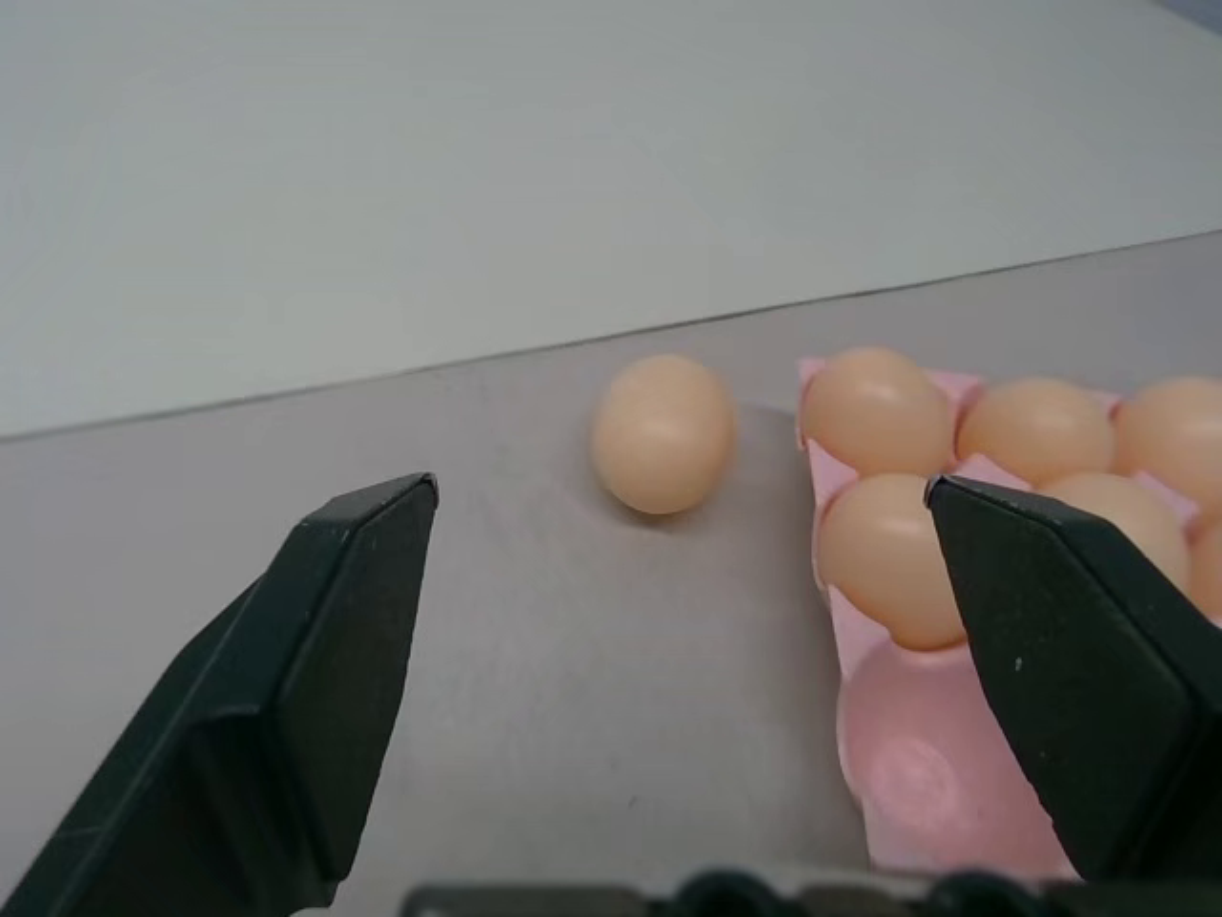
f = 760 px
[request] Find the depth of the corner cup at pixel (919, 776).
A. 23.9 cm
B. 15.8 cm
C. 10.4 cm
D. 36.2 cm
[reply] B. 15.8 cm
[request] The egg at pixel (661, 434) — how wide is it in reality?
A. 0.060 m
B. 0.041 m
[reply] B. 0.041 m
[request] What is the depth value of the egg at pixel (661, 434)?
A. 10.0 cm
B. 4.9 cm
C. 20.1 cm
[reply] C. 20.1 cm
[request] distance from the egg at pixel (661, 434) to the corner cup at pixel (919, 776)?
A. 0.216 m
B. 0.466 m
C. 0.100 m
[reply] C. 0.100 m
